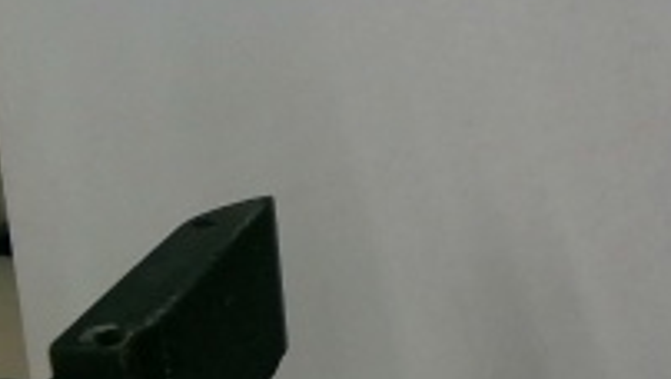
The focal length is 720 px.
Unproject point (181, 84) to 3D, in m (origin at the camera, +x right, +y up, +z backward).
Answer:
(-0.046, 0.032, -0.239)

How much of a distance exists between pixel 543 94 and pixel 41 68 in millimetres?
160

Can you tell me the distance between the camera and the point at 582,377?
182 millimetres

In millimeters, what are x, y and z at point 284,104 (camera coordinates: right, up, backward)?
(-14, 26, -228)

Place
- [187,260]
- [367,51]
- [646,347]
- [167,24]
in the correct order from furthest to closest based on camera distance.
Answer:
[167,24] > [367,51] > [646,347] > [187,260]

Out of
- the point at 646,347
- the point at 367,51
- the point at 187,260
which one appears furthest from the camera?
the point at 367,51

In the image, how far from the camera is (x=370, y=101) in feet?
0.727

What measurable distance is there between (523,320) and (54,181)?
147 millimetres

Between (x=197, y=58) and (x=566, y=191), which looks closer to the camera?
(x=566, y=191)

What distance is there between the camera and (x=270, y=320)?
0.099 meters

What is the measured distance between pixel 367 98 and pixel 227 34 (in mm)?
52

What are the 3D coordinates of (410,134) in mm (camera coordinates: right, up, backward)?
(23, 16, -215)

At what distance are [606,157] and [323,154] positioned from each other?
0.273ft

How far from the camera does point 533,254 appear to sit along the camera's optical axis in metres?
0.195

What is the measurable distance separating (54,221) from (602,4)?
0.584ft

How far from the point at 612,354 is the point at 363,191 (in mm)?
84

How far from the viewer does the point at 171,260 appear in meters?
0.088

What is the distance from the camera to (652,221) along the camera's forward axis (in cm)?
18.9

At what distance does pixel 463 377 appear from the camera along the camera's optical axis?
0.190 metres

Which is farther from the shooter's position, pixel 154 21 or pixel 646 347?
pixel 154 21

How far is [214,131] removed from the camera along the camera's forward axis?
23.1 cm

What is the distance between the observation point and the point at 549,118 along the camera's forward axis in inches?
8.10

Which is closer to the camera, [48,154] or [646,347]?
[646,347]
